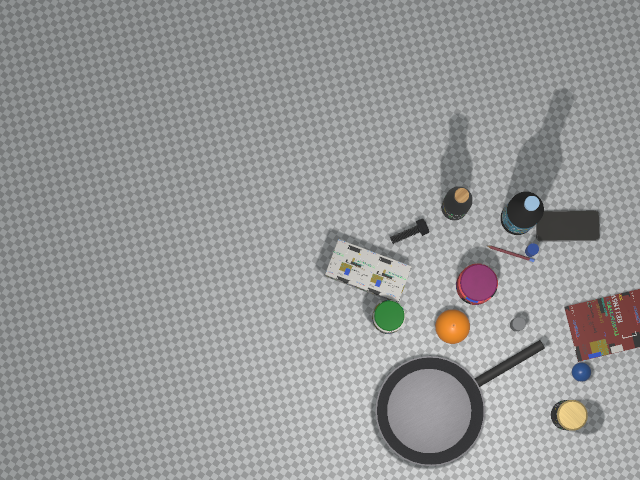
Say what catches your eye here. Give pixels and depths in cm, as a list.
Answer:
- pan (436, 407): 401.6 cm
- jar (388, 316): 393.2 cm

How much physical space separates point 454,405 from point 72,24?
1.214 m

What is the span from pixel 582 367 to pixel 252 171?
0.852 m

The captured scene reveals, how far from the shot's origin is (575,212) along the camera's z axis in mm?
4050

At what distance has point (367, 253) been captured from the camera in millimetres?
3993

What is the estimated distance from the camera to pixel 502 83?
160.91 inches

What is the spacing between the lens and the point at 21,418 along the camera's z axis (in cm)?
402.3

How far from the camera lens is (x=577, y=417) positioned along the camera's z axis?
389.5cm

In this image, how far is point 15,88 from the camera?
13.429ft

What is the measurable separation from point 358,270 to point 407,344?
203 mm

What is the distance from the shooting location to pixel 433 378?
402.2 centimetres

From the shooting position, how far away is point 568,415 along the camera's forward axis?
3.895 metres

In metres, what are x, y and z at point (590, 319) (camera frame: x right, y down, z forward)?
(0.600, 0.176, 4.026)

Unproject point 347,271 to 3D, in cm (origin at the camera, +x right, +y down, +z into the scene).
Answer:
(6.0, 6.9, 398.9)

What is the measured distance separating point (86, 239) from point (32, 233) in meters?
0.122
